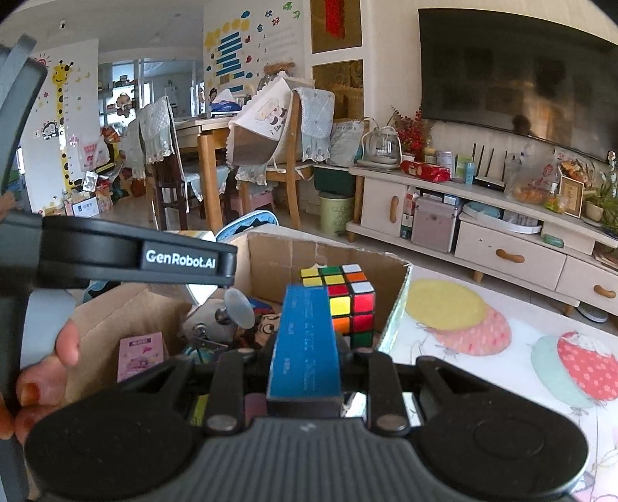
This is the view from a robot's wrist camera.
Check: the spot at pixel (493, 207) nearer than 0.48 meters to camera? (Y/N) N
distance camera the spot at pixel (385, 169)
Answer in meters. It's 1.338 meters away.
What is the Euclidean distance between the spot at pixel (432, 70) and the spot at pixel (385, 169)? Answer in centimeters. Close to 62.0 centimeters.
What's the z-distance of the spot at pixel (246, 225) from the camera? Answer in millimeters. The camera is 635 millimeters from the spot at pixel (246, 225).
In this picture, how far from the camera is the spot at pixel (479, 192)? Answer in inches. Depth: 41.6 inches.
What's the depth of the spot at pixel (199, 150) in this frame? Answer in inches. 55.4 inches.
